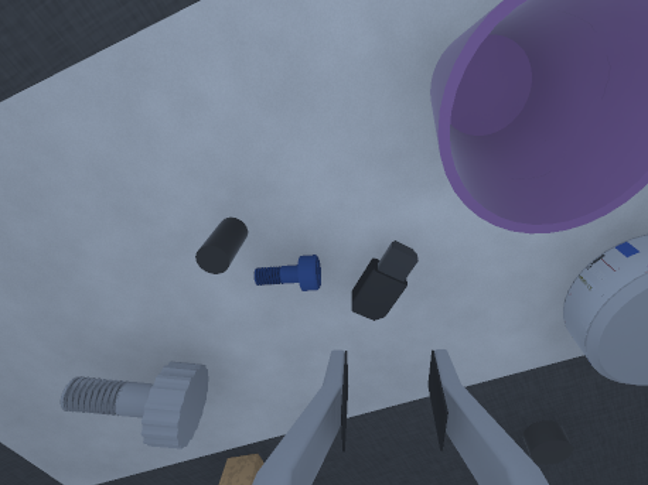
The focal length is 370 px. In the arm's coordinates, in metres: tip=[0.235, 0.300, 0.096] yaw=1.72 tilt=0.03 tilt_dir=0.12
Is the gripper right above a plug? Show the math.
Plug: at (384, 282)
Where the gripper would land: (384, 303)
Gap right in the picture ≈ -0.001 m
Gap up in the picture ≈ 0.014 m
Picture right, in the arm's axes = (cos(yaw), sin(yaw)) = (cos(1.72), sin(1.72)) = (-0.149, 0.989)
Picture up, in the arm's axes = (-sin(yaw), cos(yaw)) = (-0.989, -0.149)
Move = gap right * picture right + gap up * picture up = -0.001 * (-0.149, 0.989) + 0.014 * (-0.989, -0.149) = (-0.014, -0.003) m
Target = tip + move = (0.235, 0.300) + (-0.014, -0.003) = (0.221, 0.297) m
Distance to move = sqrt((-0.014)^2 + (-0.003)^2) = 0.014 m
Lined up (within 0.02 m)? 0.014 < 0.02, so yes
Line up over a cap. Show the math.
Cap: at (221, 246)
Where the gripper would land: (384, 303)
Gap right in the picture ≈ -0.075 m
Gap up in the picture ≈ 0.044 m
Picture right, in the arm's axes = (cos(yaw), sin(yaw)) = (cos(1.72), sin(1.72)) = (-0.149, 0.989)
Picture up, in the arm's axes = (-sin(yaw), cos(yaw)) = (-0.989, -0.149)
Move = gap right * picture right + gap up * picture up = -0.075 * (-0.149, 0.989) + 0.044 * (-0.989, -0.149) = (-0.032, -0.081) m
Target = tip + move = (0.235, 0.300) + (-0.032, -0.081) = (0.203, 0.219) m
Distance to move = sqrt((-0.032)^2 + (-0.081)^2) = 0.087 m
Already lined up (within 0.02 m)? 0.087 >= 0.02, so no
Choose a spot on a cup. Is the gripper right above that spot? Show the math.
Cup: at (565, 106)
Where the gripper would land: (384, 303)
Gap right in the picture ≈ 0.064 m
Gap up in the picture ≈ 0.104 m
Picture right, in the arm's axes = (cos(yaw), sin(yaw)) = (cos(1.72), sin(1.72)) = (-0.149, 0.989)
Picture up, in the arm's axes = (-sin(yaw), cos(yaw)) = (-0.989, -0.149)
Move = gap right * picture right + gap up * picture up = 0.064 * (-0.149, 0.989) + 0.104 * (-0.989, -0.149) = (-0.112, 0.048) m
Target = tip + move = (0.235, 0.300) + (-0.112, 0.048) = (0.123, 0.348) m
Distance to move = sqrt((-0.112)^2 + 0.048^2) = 0.122 m
Lined up (within 0.02 m)? 0.122 >= 0.02, so no
